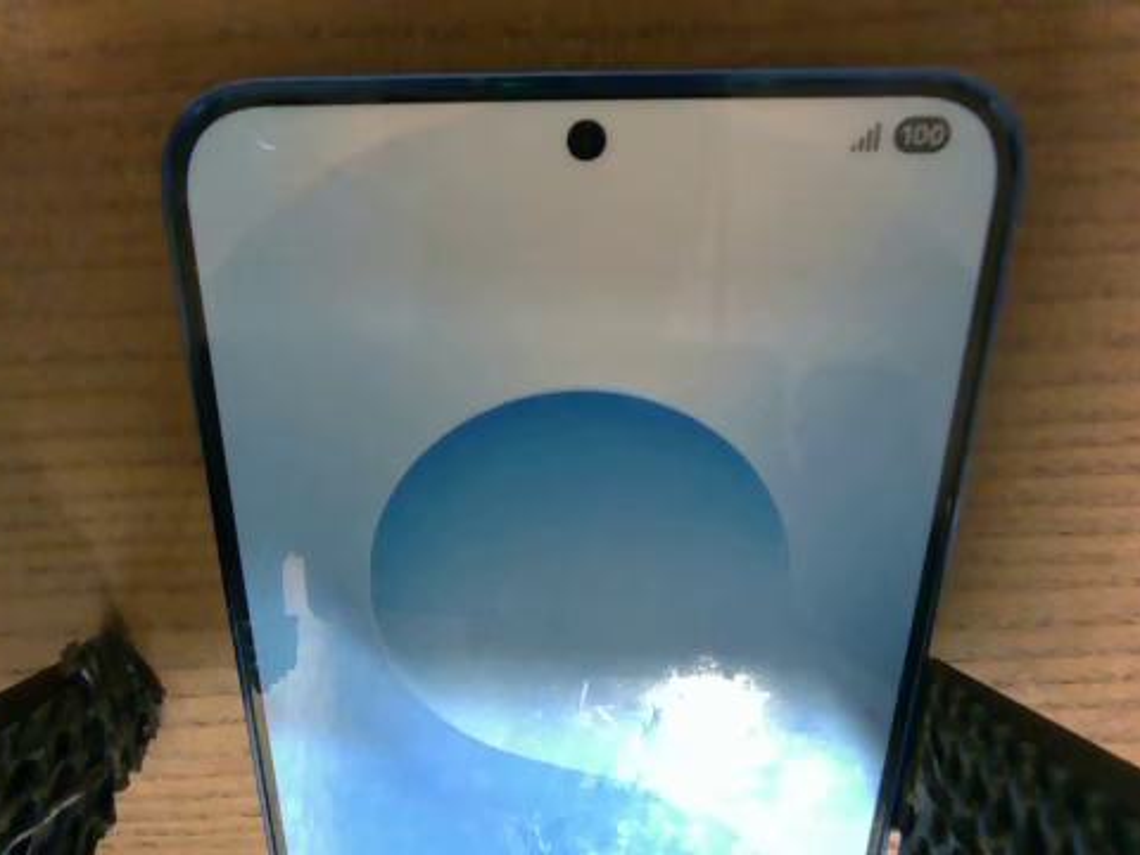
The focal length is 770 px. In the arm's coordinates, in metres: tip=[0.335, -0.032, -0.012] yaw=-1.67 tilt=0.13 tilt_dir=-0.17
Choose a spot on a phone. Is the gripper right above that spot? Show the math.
Phone: pixel (587, 478)
Spot straight below the gripper: (502, 700)
Gap right in the image ≈ 0.009 m
Gap up in the image ≈ 0.034 m
Image right, in the arm's axes = (cos(yaw), sin(yaw)) = (cos(-1.67), sin(-1.67)) = (-0.099, -0.995)
Image up, in the arm's axes = (-sin(yaw), cos(yaw)) = (0.995, -0.099)
Move = gap right × image right + gap up × image up = 0.009 × (-0.099, -0.995) + 0.034 × (0.995, -0.099) = (0.033, -0.012) m
New position = tip + move = (0.335, -0.032) + (0.033, -0.012) = (0.368, -0.044) m
Distance to move = √(0.033² + (-0.012)²) = 0.035 m
Lined up (within 0.02 m)? 0.035 ≥ 0.02, so no
